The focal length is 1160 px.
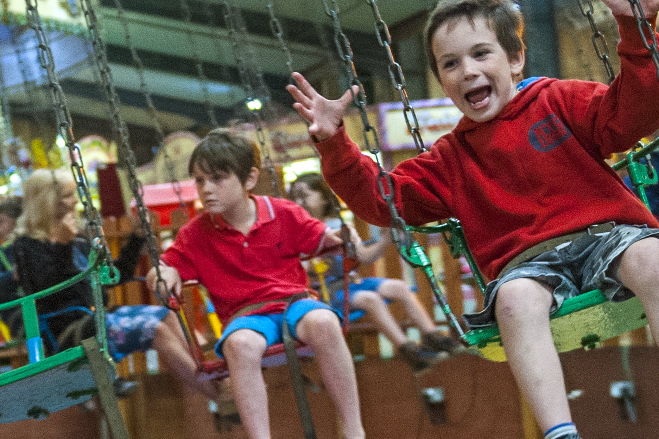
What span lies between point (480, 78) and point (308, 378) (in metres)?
2.09

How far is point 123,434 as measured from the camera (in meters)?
2.49

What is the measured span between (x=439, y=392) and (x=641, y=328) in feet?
4.15

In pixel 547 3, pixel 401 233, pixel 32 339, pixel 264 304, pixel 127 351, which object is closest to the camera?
pixel 401 233

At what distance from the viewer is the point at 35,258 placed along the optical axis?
4289 millimetres

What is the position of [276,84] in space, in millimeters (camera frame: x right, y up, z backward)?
(-1044, 2692, -23570)

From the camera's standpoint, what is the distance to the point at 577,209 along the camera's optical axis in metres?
2.26

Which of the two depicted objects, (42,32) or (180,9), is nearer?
(42,32)

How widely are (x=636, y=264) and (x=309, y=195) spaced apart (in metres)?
3.66

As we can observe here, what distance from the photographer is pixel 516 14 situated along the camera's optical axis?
7.70ft

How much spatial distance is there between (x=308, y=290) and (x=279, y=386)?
2.42m

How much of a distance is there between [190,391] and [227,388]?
96.7 inches

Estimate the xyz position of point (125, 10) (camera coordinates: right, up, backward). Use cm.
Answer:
(-340, 348, -1995)

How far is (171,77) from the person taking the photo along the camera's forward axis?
2434 cm

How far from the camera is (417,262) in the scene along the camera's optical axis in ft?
7.22

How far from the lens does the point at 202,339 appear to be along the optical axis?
16.1 feet

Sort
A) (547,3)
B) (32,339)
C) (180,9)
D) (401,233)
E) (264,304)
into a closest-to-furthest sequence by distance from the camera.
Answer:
(401,233), (32,339), (264,304), (547,3), (180,9)

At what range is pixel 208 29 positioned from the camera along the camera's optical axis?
68.3 feet

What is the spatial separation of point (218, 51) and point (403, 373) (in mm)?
16426

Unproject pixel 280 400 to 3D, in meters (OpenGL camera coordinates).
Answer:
(-0.25, -0.93, -5.98)

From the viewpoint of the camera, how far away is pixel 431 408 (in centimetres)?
577

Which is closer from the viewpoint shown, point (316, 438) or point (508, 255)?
point (508, 255)

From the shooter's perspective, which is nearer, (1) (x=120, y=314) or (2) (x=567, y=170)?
(2) (x=567, y=170)
